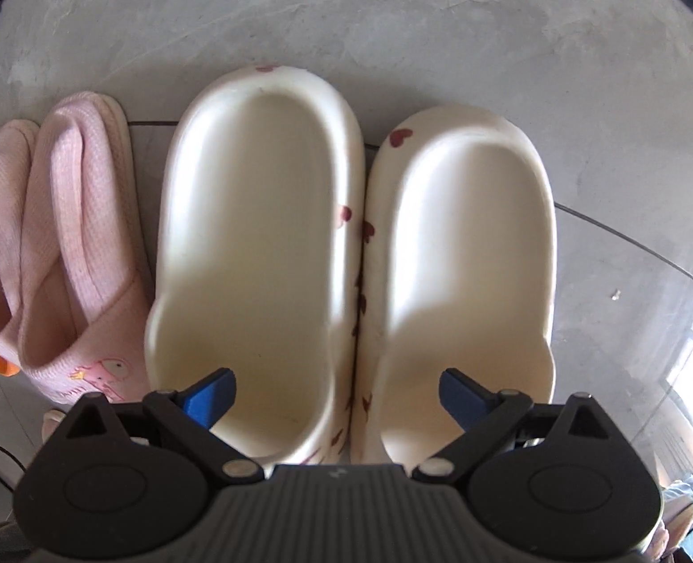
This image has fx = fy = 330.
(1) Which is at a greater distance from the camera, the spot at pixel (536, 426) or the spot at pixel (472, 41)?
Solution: The spot at pixel (472, 41)
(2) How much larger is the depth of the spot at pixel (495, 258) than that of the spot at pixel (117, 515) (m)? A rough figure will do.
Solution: 0.10 metres
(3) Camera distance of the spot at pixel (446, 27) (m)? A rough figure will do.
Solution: 0.11 metres
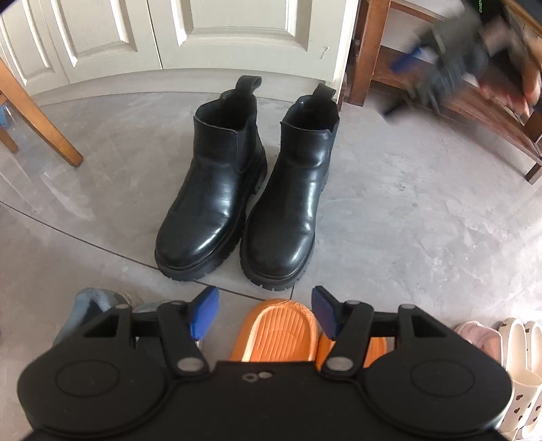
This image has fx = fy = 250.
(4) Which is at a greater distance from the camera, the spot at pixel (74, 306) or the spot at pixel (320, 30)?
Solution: The spot at pixel (320, 30)
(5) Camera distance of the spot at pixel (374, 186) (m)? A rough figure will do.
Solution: 0.41 metres
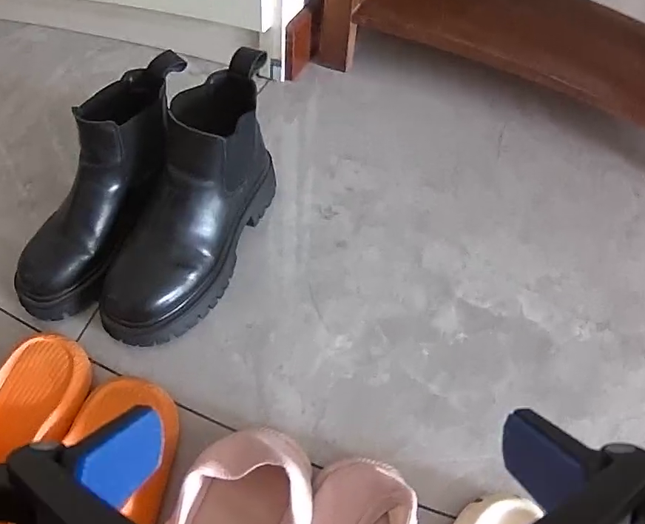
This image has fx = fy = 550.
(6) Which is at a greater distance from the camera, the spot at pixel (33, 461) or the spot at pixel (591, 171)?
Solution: The spot at pixel (591, 171)
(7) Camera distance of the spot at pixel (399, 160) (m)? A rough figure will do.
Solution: 0.63 metres
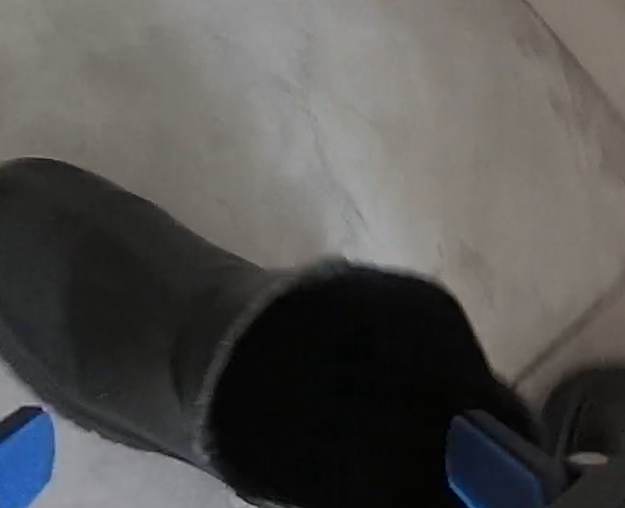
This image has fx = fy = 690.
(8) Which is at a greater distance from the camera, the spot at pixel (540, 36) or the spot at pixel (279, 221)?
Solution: The spot at pixel (540, 36)
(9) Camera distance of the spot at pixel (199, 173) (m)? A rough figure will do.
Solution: 0.33 metres
